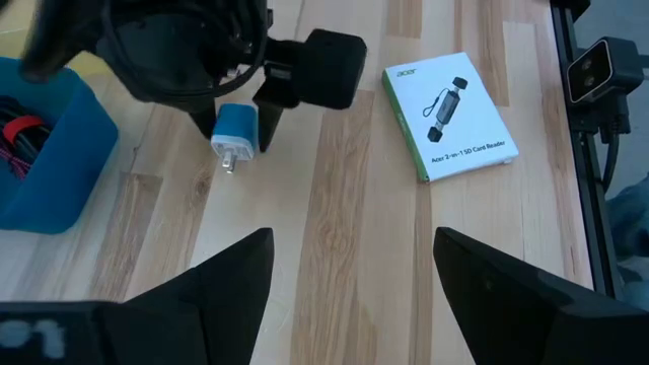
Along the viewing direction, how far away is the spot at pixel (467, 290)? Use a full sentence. Along the camera's viewing axis, the spot at pixel (467, 290) is 8.6 cm out.
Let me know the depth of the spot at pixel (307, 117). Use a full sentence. The z-distance from the camera to the spot at pixel (307, 117) is 31.5 cm.
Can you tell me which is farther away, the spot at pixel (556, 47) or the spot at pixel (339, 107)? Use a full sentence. Ranking the spot at pixel (556, 47) and the spot at pixel (339, 107) by depth, the farther comes out as the spot at pixel (556, 47).
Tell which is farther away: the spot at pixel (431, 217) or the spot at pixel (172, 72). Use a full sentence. For the spot at pixel (431, 217) versus the spot at pixel (172, 72), the deeper object is the spot at pixel (431, 217).
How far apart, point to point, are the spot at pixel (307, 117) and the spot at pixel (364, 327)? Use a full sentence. The direct distance between the spot at pixel (307, 117) and the spot at pixel (364, 327) works out to 19.2 cm.
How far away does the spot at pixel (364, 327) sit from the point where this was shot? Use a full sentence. From where the picture was taken, the spot at pixel (364, 327) is about 24.9 cm away.
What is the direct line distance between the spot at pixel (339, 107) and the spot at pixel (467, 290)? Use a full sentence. From the spot at pixel (339, 107) to the spot at pixel (467, 290) it is 14.7 cm.
